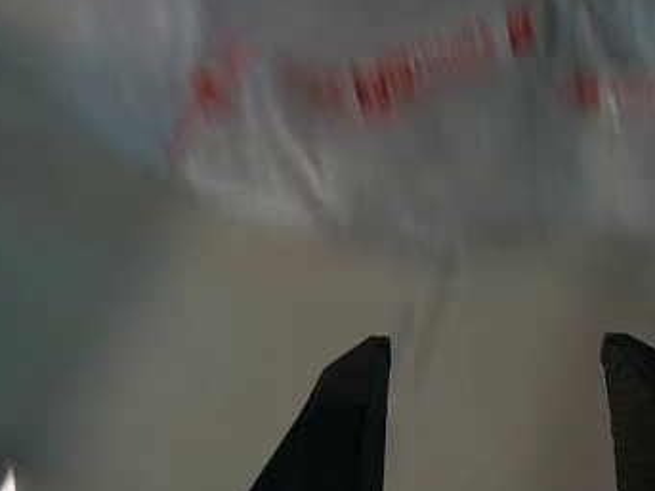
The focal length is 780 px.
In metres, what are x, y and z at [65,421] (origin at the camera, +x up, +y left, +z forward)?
(-0.176, 0.260, 0.816)

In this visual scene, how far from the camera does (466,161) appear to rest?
75.6 cm

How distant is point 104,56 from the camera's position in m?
0.878

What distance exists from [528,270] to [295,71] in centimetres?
31.0

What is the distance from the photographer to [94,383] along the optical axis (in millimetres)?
822

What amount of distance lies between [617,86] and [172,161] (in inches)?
18.96

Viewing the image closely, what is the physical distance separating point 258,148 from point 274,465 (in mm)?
738

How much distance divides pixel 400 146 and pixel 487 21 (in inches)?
5.72

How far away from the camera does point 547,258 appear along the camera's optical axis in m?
0.810

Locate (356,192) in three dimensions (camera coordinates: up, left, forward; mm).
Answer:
(54, -29, 789)

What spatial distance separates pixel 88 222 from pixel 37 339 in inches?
5.10

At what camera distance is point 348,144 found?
766mm

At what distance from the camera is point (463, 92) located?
2.335 feet

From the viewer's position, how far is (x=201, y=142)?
2.742 feet

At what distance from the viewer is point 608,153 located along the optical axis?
819 millimetres

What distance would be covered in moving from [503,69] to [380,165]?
0.487 feet

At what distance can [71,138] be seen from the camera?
87.6cm

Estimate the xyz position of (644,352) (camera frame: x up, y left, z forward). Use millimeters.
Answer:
(-14, -41, 99)
